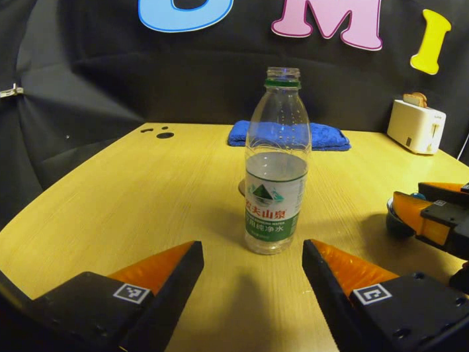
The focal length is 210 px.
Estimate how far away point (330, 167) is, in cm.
45.3
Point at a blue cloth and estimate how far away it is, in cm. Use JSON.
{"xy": [329, 139], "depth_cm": 54.3}
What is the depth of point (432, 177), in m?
0.393
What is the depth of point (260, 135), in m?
0.180
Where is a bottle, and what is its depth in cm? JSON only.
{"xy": [279, 125], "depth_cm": 17.3}
